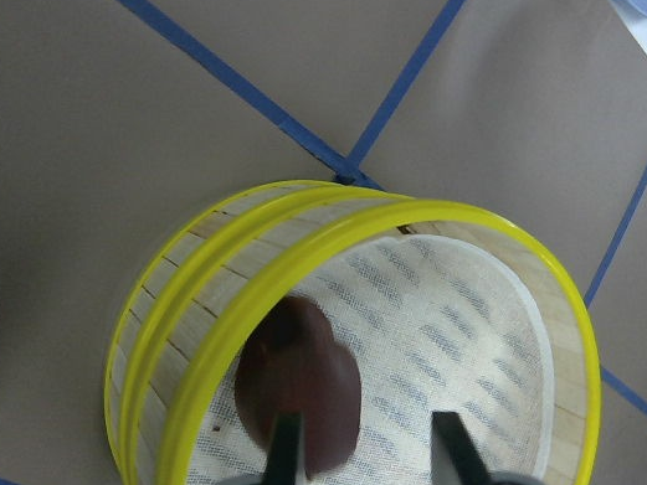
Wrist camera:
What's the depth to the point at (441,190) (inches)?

15.0 in

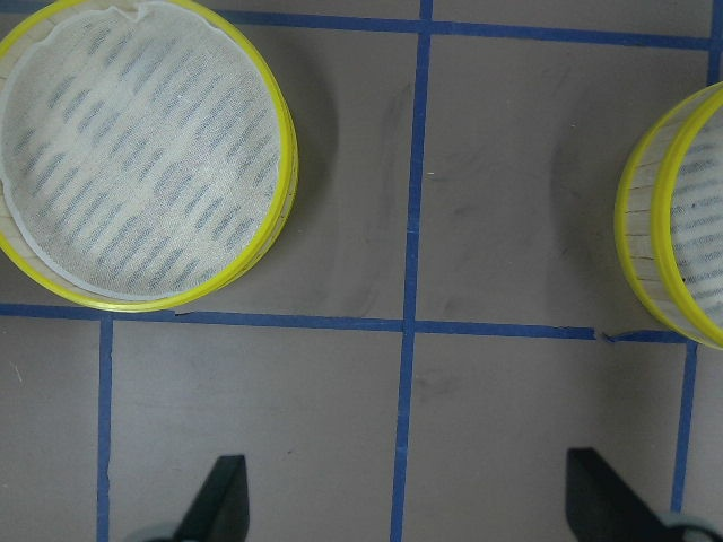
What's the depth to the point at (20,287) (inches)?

16.3 in

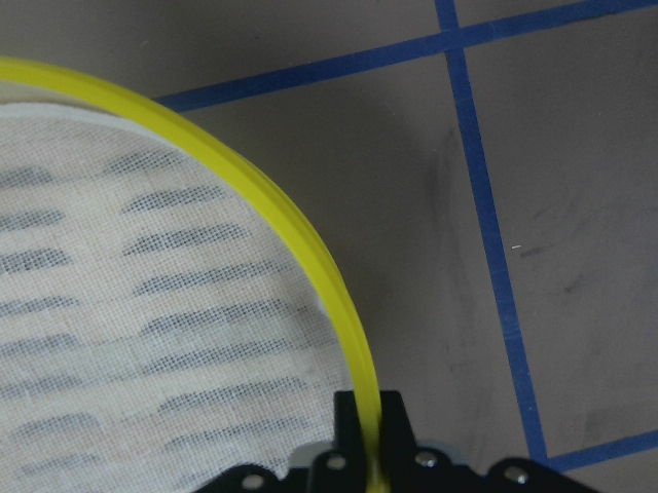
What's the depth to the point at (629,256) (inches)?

10.1 in

